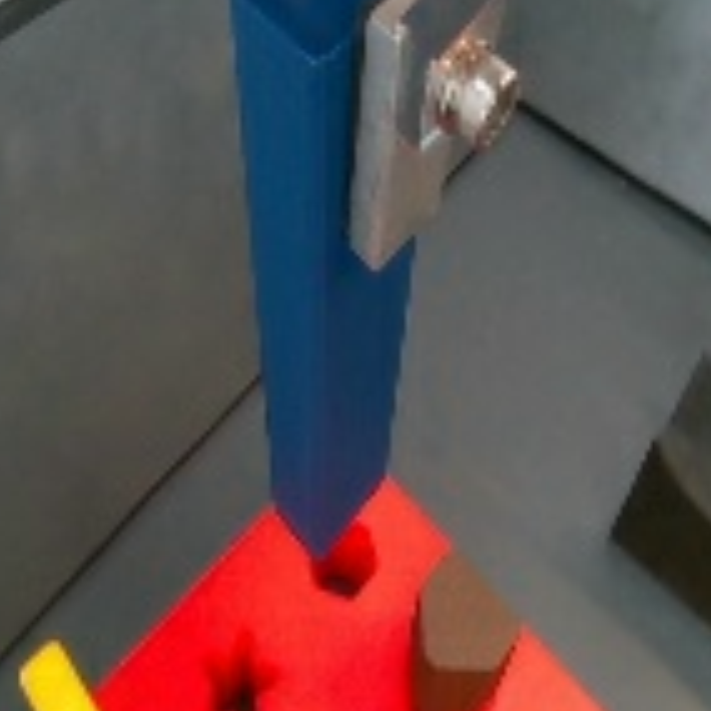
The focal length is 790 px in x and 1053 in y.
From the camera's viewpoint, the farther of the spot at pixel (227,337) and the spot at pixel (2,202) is the spot at pixel (227,337).
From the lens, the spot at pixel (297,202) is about 0.142m away.
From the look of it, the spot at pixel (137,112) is 0.453m from the camera.
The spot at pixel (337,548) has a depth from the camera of 0.424m.
